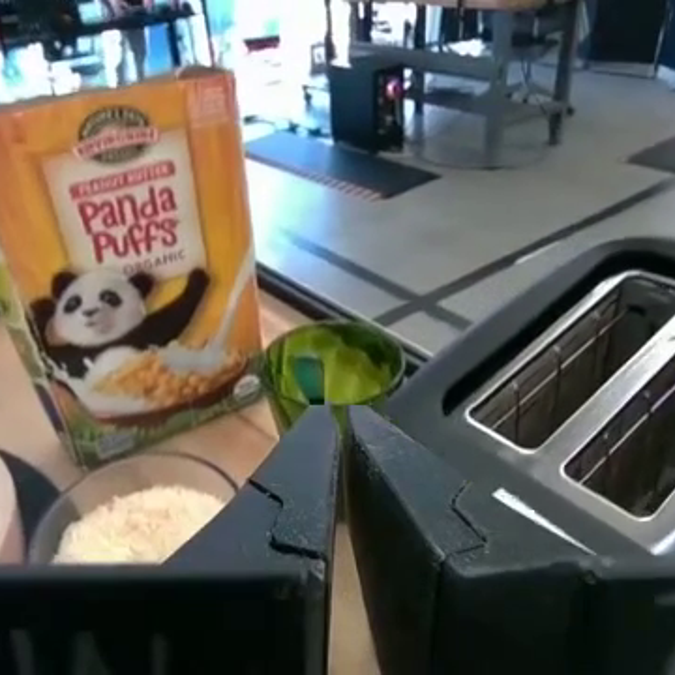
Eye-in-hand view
[request] Which side of the fingers is the toaster located at (x=670, y=413) on, and how far over in m?
[reply] 0.148 right
[request] How far must the jaws travel forward to reach the level of the toaster located at (x=670, y=413) in m? Leave out the unit.
[reply] 0.133
